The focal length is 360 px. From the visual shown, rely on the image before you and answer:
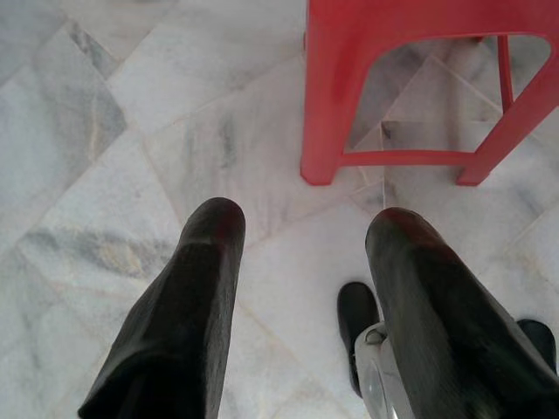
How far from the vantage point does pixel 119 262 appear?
0.715m

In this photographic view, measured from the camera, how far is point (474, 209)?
0.644 m

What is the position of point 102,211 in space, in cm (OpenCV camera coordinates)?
(-37.1, 0.3, 73.9)

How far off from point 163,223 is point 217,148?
0.184 m

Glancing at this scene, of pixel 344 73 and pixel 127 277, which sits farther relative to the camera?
pixel 127 277

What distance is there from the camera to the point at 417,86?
691 mm

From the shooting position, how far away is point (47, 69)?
0.831 meters

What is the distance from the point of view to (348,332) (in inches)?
23.84

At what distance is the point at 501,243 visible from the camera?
2.069 ft

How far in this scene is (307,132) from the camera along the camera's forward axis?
1.612ft

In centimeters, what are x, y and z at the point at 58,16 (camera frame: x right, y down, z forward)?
(-53.7, -46.9, 85.5)

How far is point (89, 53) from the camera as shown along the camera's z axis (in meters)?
0.819

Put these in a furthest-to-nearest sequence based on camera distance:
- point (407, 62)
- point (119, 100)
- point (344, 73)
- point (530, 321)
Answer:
point (119, 100), point (407, 62), point (530, 321), point (344, 73)

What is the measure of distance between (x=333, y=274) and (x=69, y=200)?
573 millimetres

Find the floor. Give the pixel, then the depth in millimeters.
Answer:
(131, 131), 762 millimeters

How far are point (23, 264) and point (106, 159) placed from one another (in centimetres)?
28.0

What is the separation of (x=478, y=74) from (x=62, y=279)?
3.028 feet

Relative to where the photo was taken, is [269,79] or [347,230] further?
[269,79]
